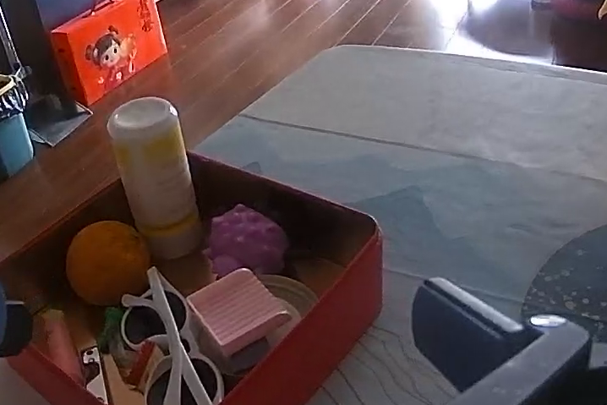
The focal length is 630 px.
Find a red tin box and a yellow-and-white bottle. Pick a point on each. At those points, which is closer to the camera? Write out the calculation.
Red tin box: pixel (310, 371), depth ≈ 31.6 cm
Yellow-and-white bottle: pixel (154, 177), depth ≈ 39.6 cm
Depths: 31.6 < 39.6
Answer: red tin box
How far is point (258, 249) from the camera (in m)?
0.376
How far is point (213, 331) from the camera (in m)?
0.312
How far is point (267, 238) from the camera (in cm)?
38.0
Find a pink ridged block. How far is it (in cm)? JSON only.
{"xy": [234, 308], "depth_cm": 32.3}
